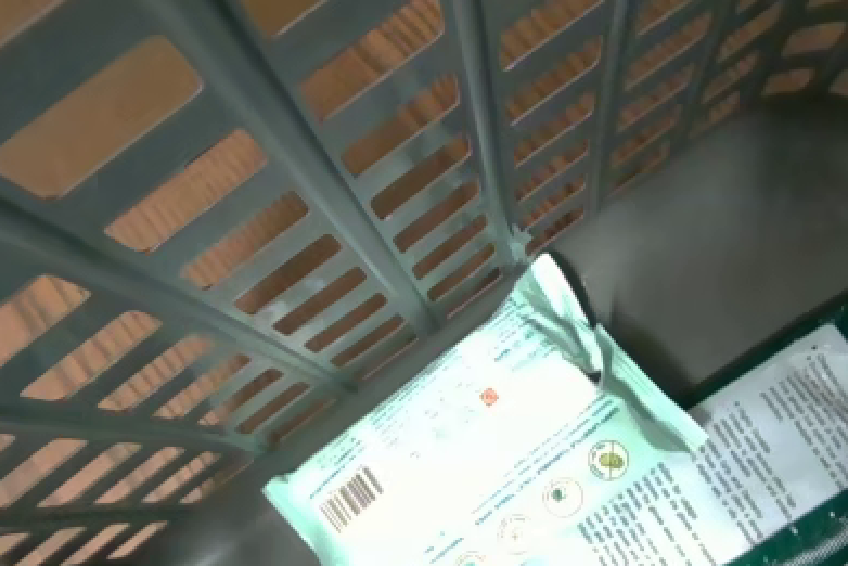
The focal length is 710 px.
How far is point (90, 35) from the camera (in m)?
0.076
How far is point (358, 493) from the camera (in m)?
0.241
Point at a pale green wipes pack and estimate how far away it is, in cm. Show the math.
Position in the image: (532, 421)
Opposite edges: (407, 382), (542, 543)
Apparent span = √((542 − 407)² + (543 − 382)²) = 210 px
Actual span ≈ 7.0 cm
Distance = focal length × actual span / apparent span = 710 × 7.0 / 210 = 23.7 cm
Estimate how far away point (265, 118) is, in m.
0.104
